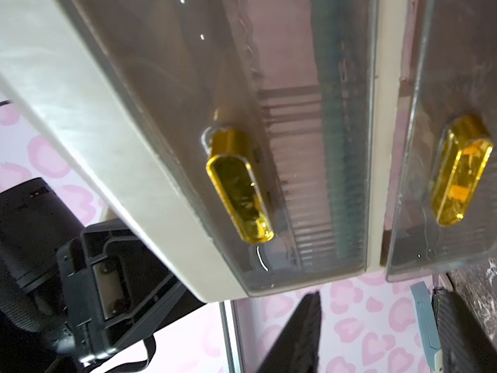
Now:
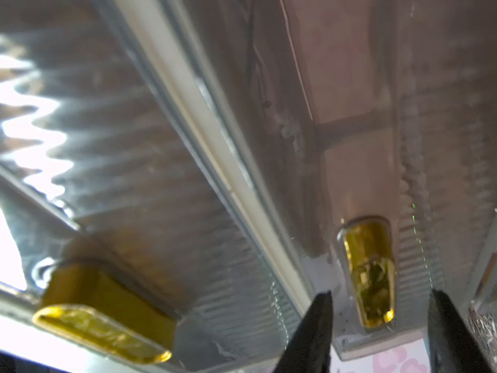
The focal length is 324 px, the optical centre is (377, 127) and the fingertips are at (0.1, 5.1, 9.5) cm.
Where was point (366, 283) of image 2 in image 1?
[460, 166]
